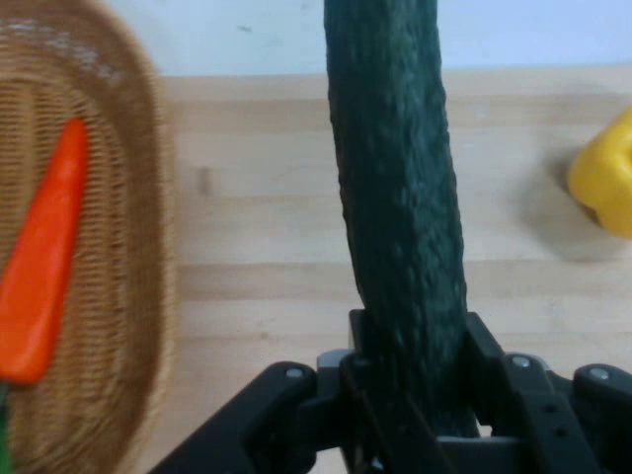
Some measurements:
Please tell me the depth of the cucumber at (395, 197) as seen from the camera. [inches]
5.7
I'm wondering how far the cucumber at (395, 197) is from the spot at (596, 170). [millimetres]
265
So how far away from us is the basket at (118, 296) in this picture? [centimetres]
38.8
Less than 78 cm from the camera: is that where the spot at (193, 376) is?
yes
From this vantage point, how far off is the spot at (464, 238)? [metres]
0.405
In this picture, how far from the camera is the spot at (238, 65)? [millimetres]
430
